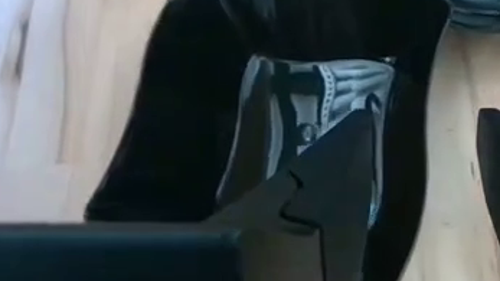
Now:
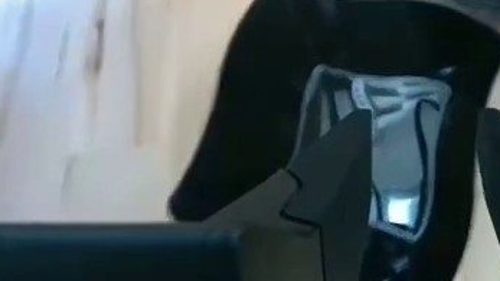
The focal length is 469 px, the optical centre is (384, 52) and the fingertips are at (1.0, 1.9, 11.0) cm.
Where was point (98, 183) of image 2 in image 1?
[10, 206]
